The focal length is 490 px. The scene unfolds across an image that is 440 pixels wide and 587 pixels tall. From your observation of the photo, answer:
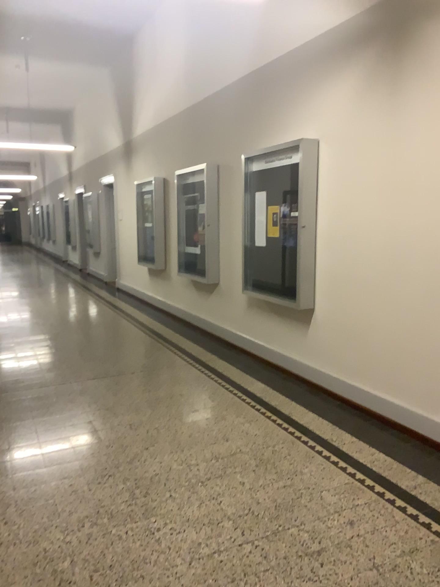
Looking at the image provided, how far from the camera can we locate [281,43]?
451 cm

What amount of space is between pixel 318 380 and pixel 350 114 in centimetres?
227

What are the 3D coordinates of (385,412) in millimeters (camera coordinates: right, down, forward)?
(1244, 942, 3670)

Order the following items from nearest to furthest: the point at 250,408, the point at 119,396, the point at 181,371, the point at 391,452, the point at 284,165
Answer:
the point at 391,452 < the point at 250,408 < the point at 119,396 < the point at 284,165 < the point at 181,371

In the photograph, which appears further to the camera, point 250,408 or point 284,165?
point 284,165

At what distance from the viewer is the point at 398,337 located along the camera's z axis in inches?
139

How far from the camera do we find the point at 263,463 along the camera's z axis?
3.06 metres

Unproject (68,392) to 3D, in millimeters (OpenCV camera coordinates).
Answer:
(-1327, 927, 4320)

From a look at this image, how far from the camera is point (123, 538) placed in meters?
2.36

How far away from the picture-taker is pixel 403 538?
2352 millimetres

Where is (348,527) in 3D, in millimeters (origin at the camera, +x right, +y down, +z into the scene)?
(640, 1190, 2424)

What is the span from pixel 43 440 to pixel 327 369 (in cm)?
238

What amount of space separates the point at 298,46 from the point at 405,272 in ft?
7.73

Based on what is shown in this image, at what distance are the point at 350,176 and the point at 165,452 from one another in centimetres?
250

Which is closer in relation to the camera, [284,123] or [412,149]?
[412,149]

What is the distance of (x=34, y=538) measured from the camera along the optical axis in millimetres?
2365

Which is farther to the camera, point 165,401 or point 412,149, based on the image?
point 165,401

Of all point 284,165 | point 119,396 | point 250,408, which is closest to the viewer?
point 250,408

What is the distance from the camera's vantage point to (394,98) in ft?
11.2

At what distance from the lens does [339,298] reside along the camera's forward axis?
4.13 metres

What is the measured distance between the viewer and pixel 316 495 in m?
2.70

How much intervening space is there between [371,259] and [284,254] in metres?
1.09

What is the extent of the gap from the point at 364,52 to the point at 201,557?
138 inches
